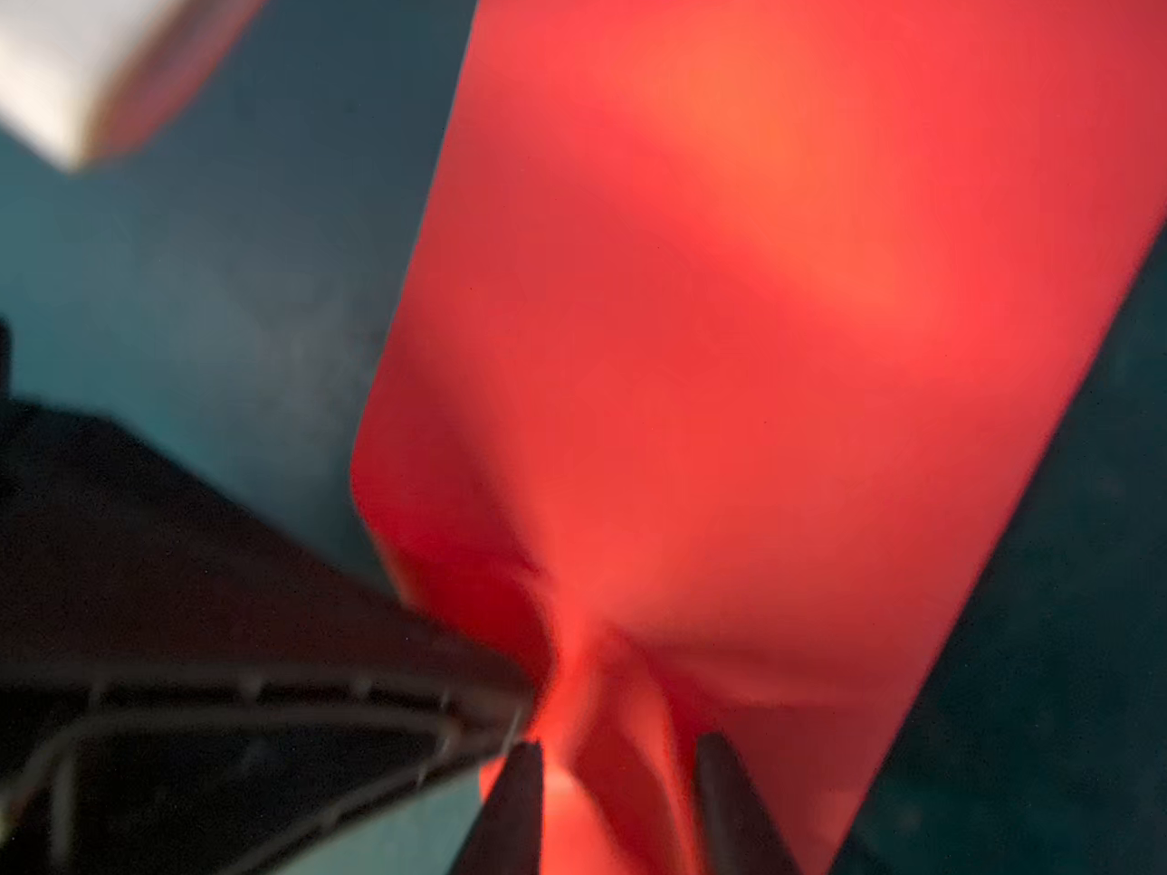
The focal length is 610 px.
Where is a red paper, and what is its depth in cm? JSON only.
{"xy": [817, 160], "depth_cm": 8.1}
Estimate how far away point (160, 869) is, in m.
0.08
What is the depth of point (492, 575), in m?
0.11
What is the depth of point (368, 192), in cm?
12.1
